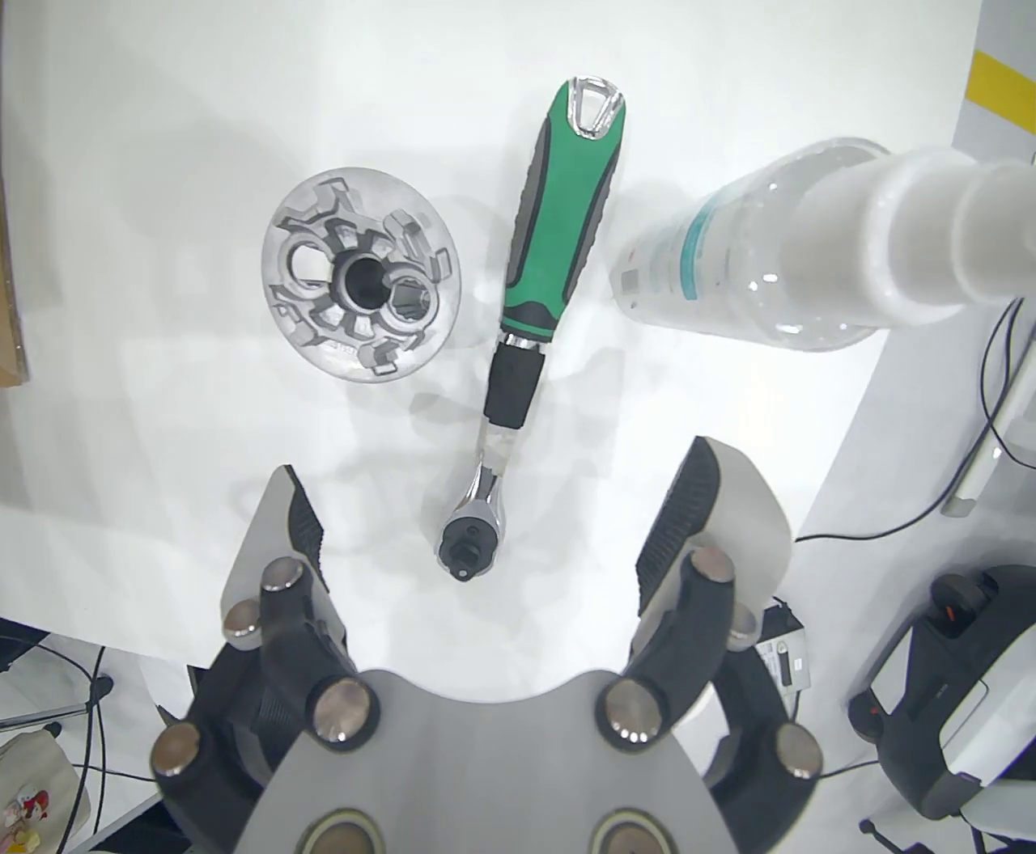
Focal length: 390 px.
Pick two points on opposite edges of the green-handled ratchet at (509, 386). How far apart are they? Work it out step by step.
True span ~ 19.7 cm
Edges: (454, 577), (598, 78)
Apparent span = sqrt((598 - 454)**2 + (577 - 78)**2) = 519 px
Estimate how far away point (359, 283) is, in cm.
11.6
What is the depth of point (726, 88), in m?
0.139
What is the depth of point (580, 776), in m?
0.049
